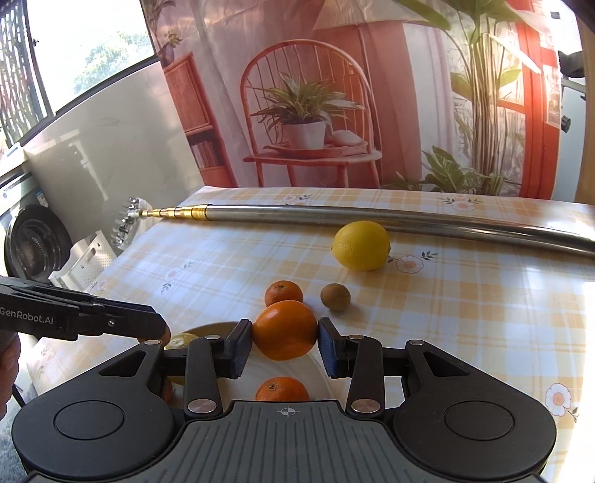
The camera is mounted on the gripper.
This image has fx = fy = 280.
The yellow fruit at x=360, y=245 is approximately 6.2 centimetres in width.
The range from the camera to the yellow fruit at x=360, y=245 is 27.0 centimetres.
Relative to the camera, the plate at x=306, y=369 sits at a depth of 20.0 centimetres.
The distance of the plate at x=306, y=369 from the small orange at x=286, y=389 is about 3.0 centimetres.
